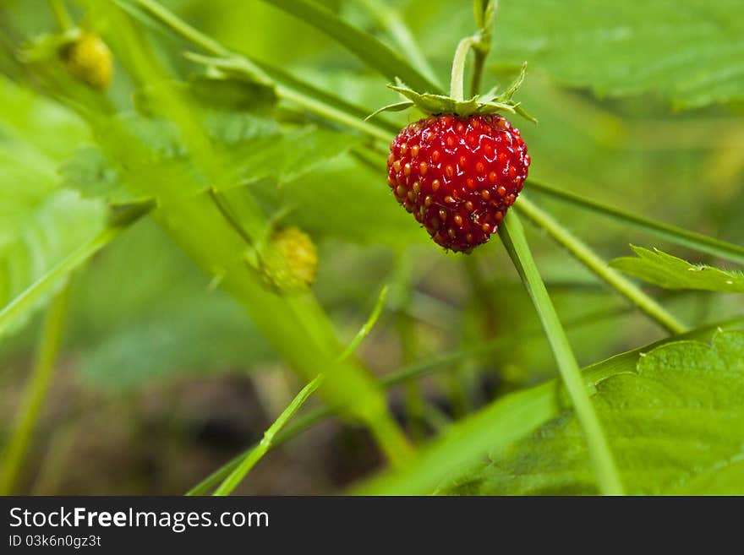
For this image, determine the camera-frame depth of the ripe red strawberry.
101 mm
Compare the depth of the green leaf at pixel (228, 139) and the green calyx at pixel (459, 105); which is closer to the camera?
the green calyx
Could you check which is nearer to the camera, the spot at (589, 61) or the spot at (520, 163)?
the spot at (520, 163)
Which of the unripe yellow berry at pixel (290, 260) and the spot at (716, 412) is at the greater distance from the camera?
the unripe yellow berry at pixel (290, 260)
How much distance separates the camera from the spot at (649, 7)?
158 mm
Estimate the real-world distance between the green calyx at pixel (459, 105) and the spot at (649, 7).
68 mm
